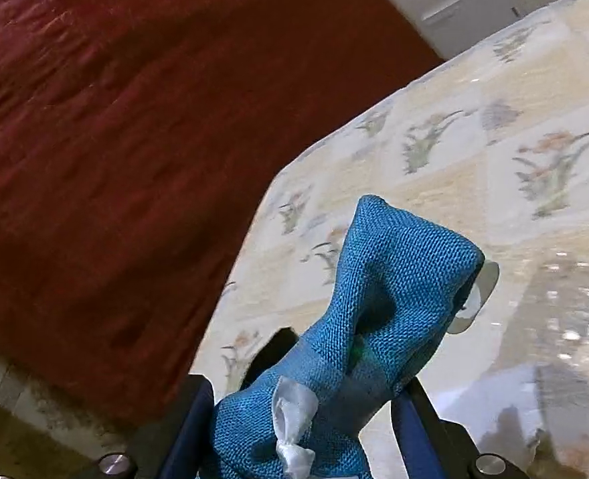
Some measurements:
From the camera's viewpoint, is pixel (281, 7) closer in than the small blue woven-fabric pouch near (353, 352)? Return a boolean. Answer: False
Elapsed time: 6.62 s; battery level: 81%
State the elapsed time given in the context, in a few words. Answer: 6.62 s
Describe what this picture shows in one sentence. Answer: A dark gripper holds a piece of blue woven fabric with a white bit at the front, above a cream surface with a floral pattern, next to a dark red area.
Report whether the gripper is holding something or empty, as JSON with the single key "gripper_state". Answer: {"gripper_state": "holding something"}
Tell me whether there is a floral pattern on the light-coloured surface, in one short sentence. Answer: Yes, the light-coloured surface has a floral pattern.
